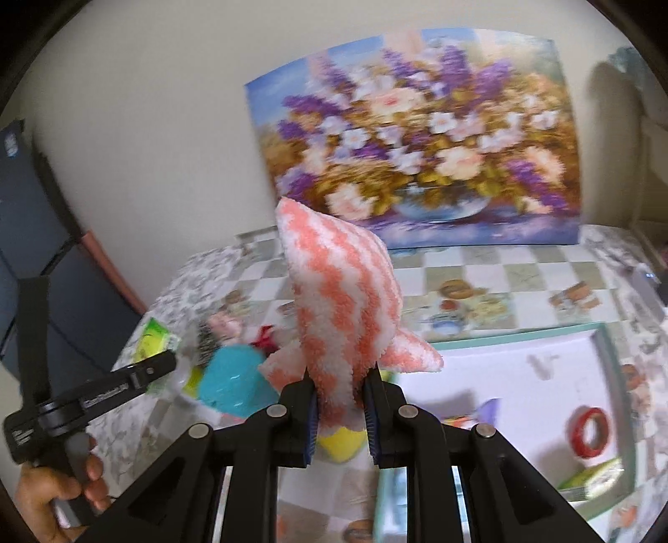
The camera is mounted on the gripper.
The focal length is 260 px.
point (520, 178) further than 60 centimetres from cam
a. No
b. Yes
a
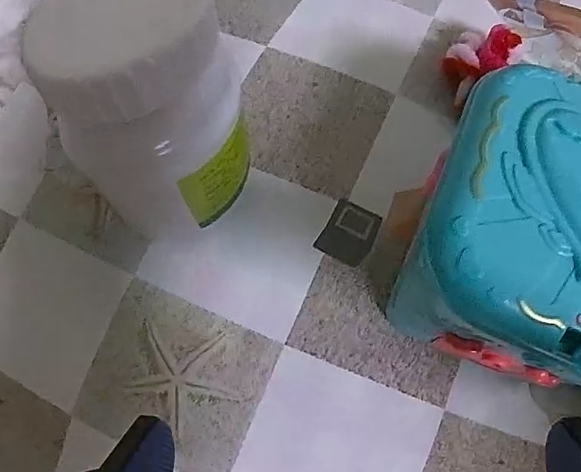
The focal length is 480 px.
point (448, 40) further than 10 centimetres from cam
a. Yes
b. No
a
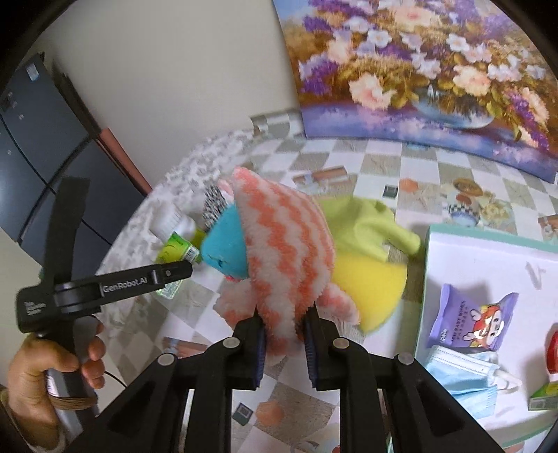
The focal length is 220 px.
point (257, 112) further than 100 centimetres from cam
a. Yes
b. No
b
